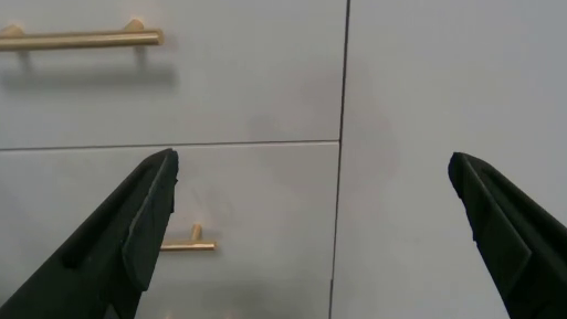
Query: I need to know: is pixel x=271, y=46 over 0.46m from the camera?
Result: No.
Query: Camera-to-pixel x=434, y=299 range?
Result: 0.546m.
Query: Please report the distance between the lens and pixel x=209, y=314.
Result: 0.562m.
